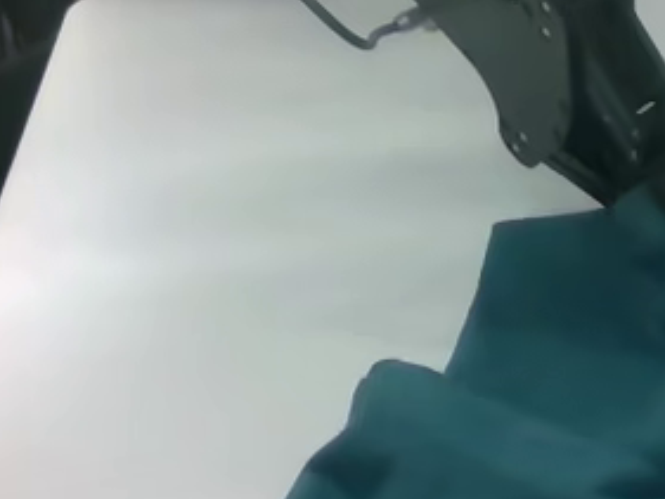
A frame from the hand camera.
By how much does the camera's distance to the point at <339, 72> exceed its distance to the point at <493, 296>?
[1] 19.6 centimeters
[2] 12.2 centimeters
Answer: [1] 19.6 centimeters
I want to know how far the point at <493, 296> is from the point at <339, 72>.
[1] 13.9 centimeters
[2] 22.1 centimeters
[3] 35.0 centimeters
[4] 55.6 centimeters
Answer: [2] 22.1 centimeters
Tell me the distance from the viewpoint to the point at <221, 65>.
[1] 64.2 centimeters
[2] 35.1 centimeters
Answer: [1] 64.2 centimeters
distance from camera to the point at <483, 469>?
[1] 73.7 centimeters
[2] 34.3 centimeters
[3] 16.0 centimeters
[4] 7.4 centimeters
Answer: [2] 34.3 centimeters
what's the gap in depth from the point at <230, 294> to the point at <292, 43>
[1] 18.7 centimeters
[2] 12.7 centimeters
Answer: [1] 18.7 centimeters
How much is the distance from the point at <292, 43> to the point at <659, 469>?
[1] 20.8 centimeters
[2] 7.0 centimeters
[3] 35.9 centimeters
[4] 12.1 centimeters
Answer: [3] 35.9 centimeters
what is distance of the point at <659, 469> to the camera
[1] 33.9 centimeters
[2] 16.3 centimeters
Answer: [1] 33.9 centimeters
